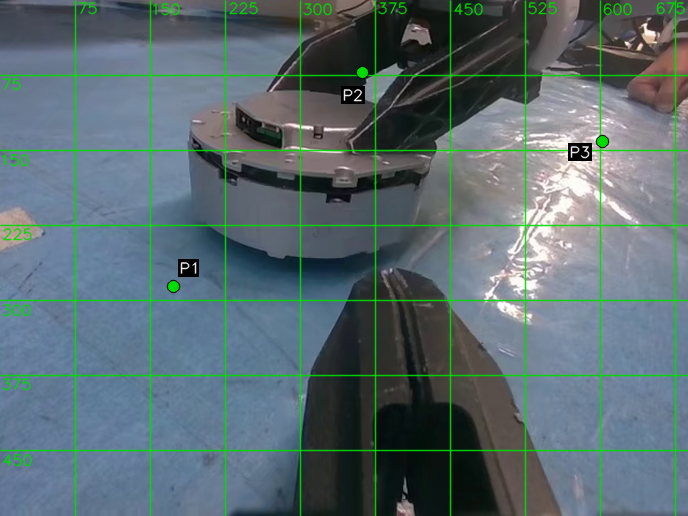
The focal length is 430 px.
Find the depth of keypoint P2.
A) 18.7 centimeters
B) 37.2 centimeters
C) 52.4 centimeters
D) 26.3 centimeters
A) 18.7 centimeters
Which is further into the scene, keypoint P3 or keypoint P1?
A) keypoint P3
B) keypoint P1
A) keypoint P3
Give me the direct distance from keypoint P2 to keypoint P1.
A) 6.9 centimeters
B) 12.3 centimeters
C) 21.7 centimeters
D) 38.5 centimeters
B) 12.3 centimeters
